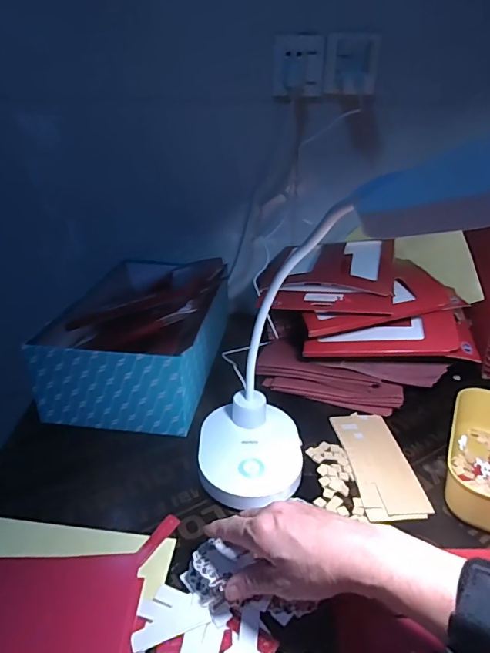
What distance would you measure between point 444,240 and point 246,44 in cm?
50.1

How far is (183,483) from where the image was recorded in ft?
1.625

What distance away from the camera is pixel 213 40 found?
2.572 feet

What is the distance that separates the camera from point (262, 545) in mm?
336

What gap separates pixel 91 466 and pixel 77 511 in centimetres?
7.0

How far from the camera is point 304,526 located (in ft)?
1.107

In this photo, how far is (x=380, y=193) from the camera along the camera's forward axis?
0.269 metres

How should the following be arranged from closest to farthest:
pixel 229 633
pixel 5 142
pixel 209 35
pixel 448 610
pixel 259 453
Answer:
1. pixel 448 610
2. pixel 229 633
3. pixel 259 453
4. pixel 5 142
5. pixel 209 35

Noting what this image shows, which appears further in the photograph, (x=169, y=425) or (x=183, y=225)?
(x=183, y=225)

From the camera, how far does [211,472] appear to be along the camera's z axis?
1.568 feet

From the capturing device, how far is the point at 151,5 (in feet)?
2.409

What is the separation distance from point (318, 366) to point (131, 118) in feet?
1.843

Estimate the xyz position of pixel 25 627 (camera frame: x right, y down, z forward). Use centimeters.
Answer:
(-17.8, 24.3, 35.4)

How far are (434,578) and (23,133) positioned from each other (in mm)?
797

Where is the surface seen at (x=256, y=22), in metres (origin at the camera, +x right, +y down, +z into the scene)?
(0.021, -0.547, 0.787)

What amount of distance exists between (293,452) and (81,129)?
25.61 inches

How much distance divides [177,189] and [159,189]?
37 millimetres

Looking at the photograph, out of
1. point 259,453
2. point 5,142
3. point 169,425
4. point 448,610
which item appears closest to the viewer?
point 448,610

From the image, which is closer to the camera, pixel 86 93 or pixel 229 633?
pixel 229 633

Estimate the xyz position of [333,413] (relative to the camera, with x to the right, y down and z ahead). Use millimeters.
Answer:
(124, 122, 612)

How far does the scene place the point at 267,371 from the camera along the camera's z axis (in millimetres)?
679

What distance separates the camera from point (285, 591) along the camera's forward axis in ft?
1.081

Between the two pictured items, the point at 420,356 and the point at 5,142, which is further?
the point at 5,142
